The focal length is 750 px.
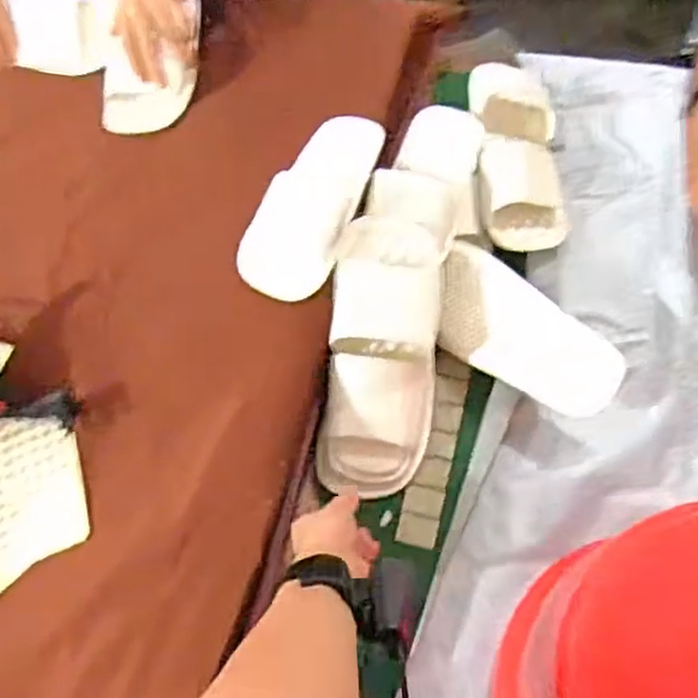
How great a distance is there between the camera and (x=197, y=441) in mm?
728

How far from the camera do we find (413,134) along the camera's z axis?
35.38 inches

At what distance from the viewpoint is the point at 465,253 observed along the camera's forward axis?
828 mm

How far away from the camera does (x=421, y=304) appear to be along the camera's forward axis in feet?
2.595

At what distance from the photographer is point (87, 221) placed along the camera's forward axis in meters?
0.897

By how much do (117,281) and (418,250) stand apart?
1.107ft

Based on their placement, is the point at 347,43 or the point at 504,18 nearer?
the point at 347,43

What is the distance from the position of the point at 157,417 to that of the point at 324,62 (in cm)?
46.3

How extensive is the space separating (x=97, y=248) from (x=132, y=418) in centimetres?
24.2

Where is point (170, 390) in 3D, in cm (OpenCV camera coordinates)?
(-18.1, 4.2, 75.5)

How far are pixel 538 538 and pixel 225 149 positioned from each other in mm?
562

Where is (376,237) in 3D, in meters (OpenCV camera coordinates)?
(0.029, -0.119, 0.796)

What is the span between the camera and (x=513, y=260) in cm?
87.6

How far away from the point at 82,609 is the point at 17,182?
1.802ft

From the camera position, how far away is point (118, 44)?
88.6cm

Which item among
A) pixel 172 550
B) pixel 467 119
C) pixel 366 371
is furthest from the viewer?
pixel 467 119

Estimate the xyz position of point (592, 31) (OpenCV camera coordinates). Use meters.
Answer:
(0.618, -0.806, 1.898)

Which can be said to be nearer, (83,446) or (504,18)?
(83,446)

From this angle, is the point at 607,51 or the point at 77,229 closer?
the point at 77,229

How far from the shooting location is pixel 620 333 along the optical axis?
836 mm

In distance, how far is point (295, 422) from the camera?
2.410 ft

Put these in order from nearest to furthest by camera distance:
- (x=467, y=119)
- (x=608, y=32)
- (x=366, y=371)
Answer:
(x=366, y=371)
(x=467, y=119)
(x=608, y=32)

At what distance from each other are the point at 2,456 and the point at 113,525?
0.448 feet
